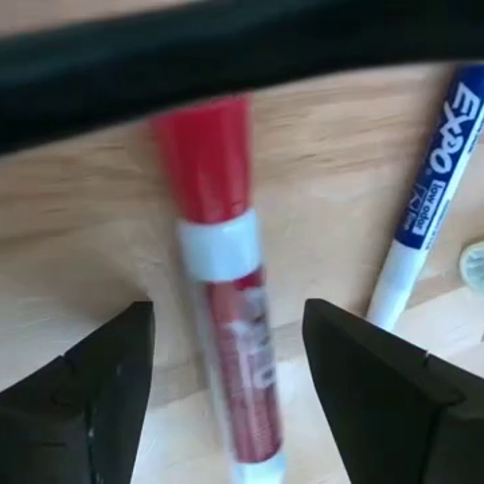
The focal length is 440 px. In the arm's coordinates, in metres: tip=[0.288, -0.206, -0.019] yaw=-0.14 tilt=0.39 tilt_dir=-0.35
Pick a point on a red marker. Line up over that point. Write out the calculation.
Red marker: at (222, 323)
Going straight down, the gripper lands at: (232, 321)
Offset right in the image: about -0.009 m
Offset up in the image: about 0.010 m
Image right, in the arm's axes = (cos(yaw), sin(yaw)) = (cos(-0.14), sin(-0.14)) = (0.990, -0.140)
Image up, in the arm's axes = (-sin(yaw), cos(yaw)) = (0.140, 0.990)
Move = offset right * image right + offset up * image up = -0.009 * (0.990, -0.140) + 0.010 * (0.140, 0.990) = (-0.008, 0.011) m
Goal = tip + move = (0.288, -0.206) + (-0.008, 0.011) = (0.280, -0.195) m
Length of the move = sqrt((-0.008)^2 + 0.011^2) = 0.014 m
Lined up already (within 0.02 m)? 0.014 < 0.02, so yes
